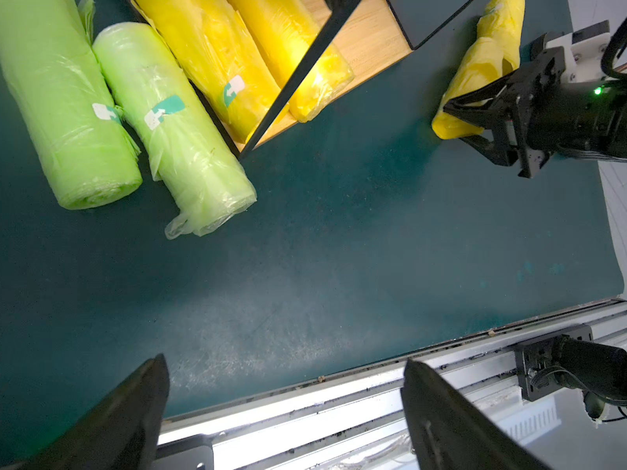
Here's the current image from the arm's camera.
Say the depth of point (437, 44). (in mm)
385 millimeters.
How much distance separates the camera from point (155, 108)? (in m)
Around 0.162 meters.
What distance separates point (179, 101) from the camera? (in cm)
16.8 centimeters from the camera.
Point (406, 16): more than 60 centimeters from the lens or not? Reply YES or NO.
NO
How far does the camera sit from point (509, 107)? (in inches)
The camera is 10.1 inches from point (509, 107).
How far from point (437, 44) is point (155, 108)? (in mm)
It comes to 397 millimeters.
